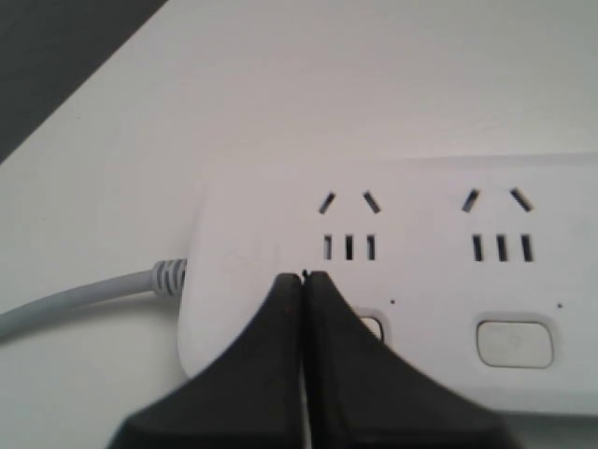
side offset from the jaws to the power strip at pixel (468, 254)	right by 1.7 inches
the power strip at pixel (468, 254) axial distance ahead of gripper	0.4 inches
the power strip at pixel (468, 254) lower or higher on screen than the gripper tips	higher
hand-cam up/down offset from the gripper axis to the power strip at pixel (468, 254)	up by 0.6 inches
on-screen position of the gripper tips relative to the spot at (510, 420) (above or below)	above
